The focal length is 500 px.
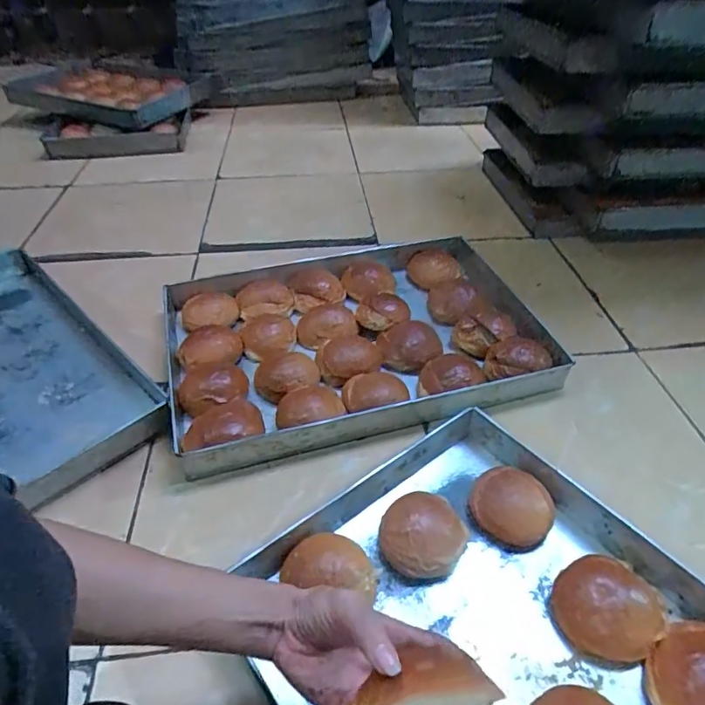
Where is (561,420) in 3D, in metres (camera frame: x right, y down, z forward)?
(0.313, 0.103, 0.746)

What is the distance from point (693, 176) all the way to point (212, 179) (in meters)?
1.174

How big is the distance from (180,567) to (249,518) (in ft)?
0.838

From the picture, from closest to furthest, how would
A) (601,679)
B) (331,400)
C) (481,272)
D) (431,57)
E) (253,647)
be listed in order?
(253,647) < (601,679) < (331,400) < (481,272) < (431,57)

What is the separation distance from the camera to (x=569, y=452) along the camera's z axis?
70.4 centimetres

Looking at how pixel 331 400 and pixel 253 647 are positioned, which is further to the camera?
pixel 331 400

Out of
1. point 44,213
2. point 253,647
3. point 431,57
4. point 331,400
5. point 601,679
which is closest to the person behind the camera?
point 253,647

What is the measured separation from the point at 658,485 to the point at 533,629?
280 millimetres

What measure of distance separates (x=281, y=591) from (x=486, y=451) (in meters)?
0.389

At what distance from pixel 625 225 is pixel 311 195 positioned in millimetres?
786

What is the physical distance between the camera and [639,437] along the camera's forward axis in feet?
2.382

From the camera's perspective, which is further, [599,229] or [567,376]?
[599,229]

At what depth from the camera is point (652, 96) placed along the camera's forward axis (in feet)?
2.840

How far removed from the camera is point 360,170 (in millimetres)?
1375

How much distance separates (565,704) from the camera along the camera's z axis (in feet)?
1.466

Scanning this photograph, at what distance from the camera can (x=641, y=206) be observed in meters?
1.024

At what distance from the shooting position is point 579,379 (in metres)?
0.812

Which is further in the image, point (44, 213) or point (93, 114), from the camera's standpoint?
point (93, 114)

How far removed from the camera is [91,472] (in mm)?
680

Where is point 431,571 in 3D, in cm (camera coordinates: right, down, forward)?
(9.0, 25.0, 56.8)

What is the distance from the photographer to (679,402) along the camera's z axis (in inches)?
30.50

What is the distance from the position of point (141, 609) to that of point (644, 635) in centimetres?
47.1

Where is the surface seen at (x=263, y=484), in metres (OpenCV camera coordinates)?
(-0.122, 0.180, 0.676)
